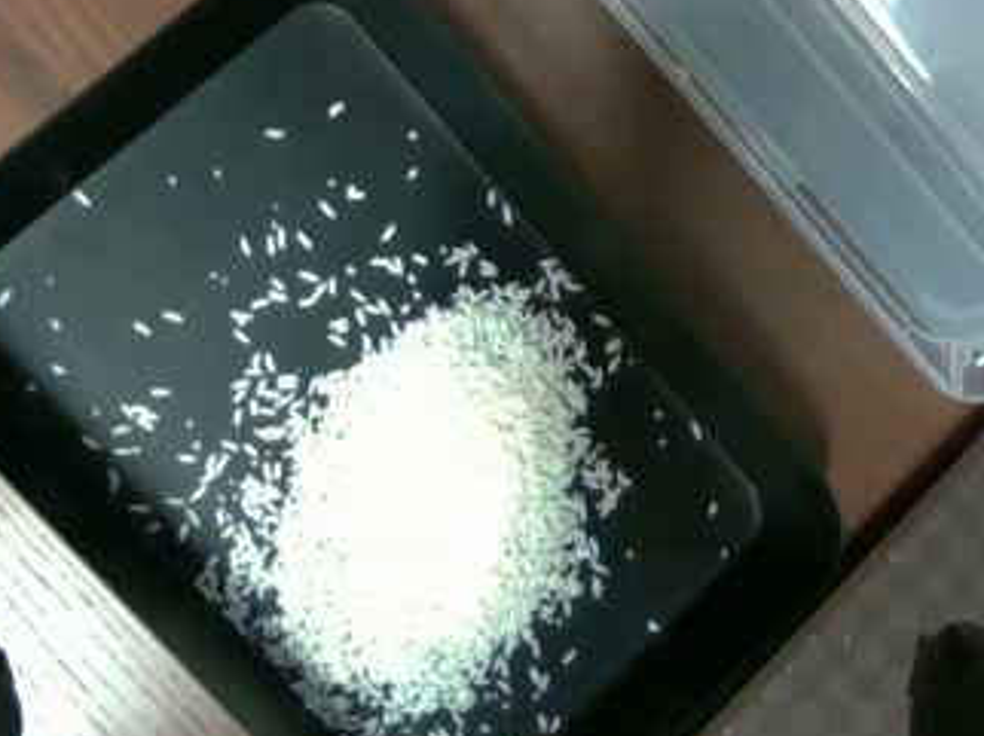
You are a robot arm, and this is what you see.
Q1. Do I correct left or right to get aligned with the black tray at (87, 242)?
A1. left

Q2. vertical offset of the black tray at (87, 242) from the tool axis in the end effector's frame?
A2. 4.5 cm down

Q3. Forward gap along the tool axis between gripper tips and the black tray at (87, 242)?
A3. around 23.5 cm

